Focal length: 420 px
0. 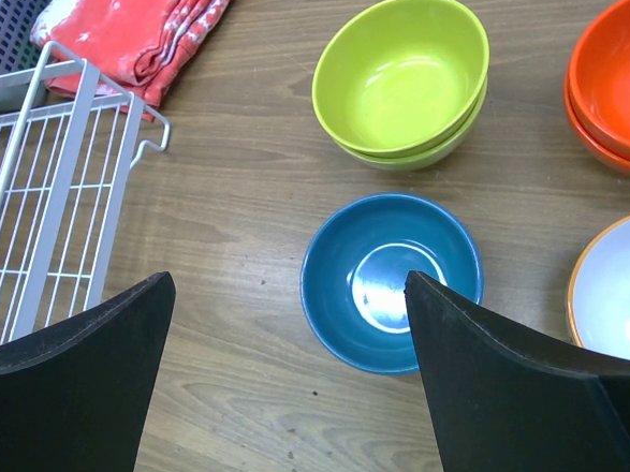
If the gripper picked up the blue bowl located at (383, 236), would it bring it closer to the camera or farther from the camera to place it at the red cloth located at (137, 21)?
farther
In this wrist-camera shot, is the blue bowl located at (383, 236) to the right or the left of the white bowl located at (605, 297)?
left
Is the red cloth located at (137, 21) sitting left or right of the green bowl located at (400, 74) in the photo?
left
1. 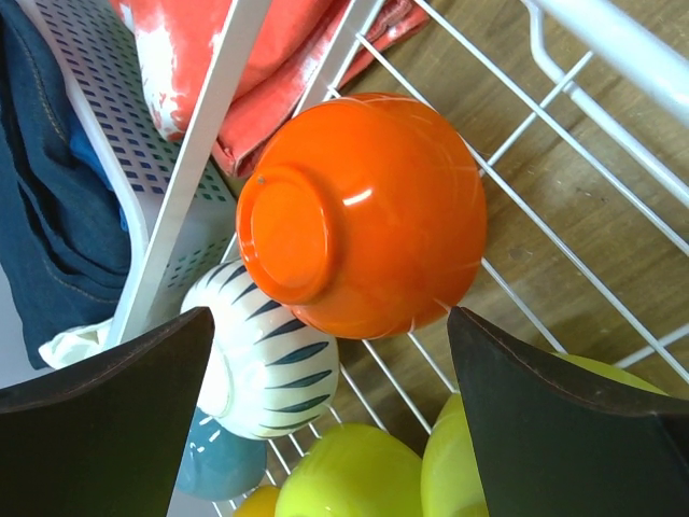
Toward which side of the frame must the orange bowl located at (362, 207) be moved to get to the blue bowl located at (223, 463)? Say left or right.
left
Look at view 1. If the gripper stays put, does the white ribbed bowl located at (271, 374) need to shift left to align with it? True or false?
false
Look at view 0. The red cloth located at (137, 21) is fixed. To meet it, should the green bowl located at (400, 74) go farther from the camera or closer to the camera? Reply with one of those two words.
farther
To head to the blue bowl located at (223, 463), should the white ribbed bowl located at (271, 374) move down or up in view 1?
down
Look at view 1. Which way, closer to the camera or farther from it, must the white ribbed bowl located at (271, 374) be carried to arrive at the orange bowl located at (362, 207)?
closer
